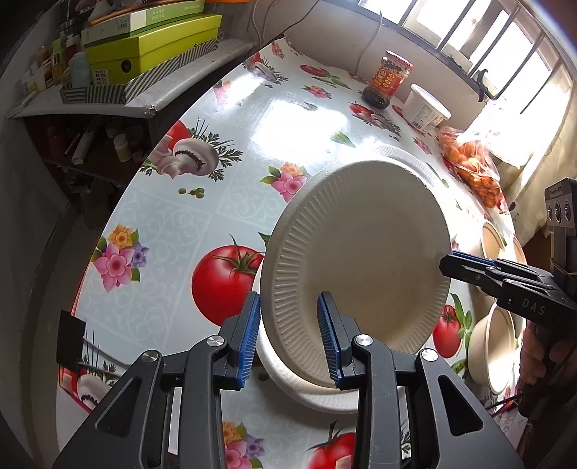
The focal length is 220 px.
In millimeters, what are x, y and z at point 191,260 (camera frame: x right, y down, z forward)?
(-76, 14, 165)

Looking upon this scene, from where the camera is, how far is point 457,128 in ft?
1.732

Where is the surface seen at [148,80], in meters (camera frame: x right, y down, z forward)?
(-0.229, -0.265, 0.237)

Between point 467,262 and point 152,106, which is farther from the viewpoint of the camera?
point 152,106

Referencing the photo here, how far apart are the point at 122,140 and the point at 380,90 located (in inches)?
25.54

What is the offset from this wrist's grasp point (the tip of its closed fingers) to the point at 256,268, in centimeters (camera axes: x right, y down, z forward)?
(-2.4, -1.4, 4.7)

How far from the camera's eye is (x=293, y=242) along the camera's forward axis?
0.405ft

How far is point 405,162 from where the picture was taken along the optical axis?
11.88 inches

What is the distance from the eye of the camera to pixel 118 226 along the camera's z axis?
15.3cm

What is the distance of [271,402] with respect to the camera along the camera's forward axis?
13.4 cm

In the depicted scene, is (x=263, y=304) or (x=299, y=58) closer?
(x=263, y=304)

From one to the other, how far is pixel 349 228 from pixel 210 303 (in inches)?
4.47

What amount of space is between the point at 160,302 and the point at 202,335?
0.041 m

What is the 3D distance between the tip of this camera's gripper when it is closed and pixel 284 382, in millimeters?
65

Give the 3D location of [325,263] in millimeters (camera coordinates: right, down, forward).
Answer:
(24, 13, 138)

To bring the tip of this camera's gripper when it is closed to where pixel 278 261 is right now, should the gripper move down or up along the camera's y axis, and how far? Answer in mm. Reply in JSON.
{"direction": "up", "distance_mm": 24}

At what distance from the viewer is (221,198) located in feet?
0.641

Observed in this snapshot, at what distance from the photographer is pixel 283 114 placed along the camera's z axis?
0.913 feet

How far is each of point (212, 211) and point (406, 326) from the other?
19.4cm

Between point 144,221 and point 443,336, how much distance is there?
33.5 centimetres

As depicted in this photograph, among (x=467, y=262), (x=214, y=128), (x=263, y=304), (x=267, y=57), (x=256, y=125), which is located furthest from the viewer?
(x=267, y=57)

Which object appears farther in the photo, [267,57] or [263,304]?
[267,57]

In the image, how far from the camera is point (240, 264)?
0.573 feet

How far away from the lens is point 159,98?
0.802 ft

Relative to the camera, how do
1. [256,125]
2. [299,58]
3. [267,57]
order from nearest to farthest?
1. [256,125]
2. [267,57]
3. [299,58]

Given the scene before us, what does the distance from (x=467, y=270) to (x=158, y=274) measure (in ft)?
0.811

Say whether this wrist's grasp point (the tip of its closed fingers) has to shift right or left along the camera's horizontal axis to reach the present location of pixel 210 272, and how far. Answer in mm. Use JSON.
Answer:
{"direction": "left", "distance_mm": 60}
